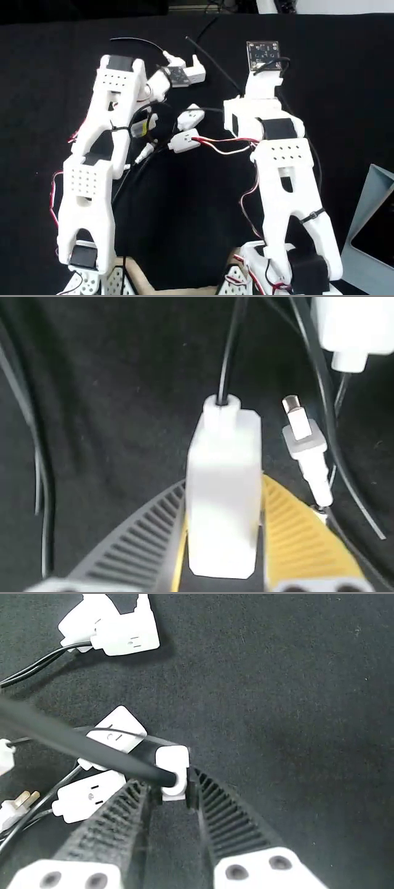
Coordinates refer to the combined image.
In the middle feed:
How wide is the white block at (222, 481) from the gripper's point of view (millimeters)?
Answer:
24 mm, roughly.
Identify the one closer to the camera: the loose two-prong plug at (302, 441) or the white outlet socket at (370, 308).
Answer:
The white outlet socket is closer to the camera.
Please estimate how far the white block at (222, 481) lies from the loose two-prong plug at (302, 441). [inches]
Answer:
~1.8 in
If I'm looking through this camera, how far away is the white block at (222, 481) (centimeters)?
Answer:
It's 10.0 cm away.
